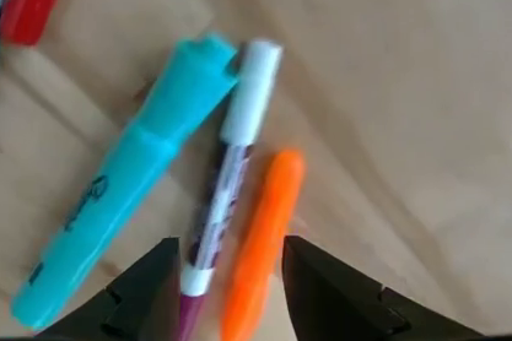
Q1. In the horizontal range covered by the orange marker seen at 263,245 and the teal marker seen at 123,190, is the orange marker seen at 263,245 at the left or right end?
(A) left
(B) right
A1. B

Q2. In image coordinates where x increases rightward, what sign, negative or positive, does the horizontal displacement from the orange marker seen at 263,245 to the teal marker seen at 123,190 have?
(A) negative
(B) positive
A2. A

